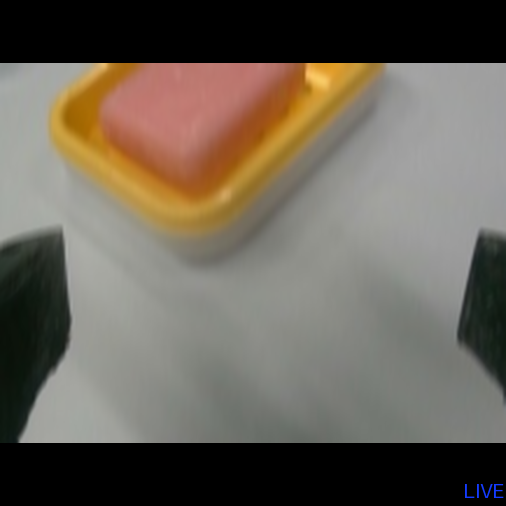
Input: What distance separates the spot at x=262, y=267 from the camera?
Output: 20.0 cm
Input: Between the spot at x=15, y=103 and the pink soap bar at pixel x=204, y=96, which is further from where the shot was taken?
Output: the spot at x=15, y=103
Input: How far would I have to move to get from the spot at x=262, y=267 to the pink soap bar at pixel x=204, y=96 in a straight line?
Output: 6.9 cm
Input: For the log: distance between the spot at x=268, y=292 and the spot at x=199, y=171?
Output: 5.3 cm
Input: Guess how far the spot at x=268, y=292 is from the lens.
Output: 19.5 cm
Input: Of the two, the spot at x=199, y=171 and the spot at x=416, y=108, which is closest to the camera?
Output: the spot at x=199, y=171
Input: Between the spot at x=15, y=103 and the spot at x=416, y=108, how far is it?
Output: 19.8 cm
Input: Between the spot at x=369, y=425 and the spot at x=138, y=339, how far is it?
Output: 8.6 cm
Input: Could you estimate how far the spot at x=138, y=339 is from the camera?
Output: 18.7 cm
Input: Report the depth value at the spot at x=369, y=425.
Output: 17.1 cm
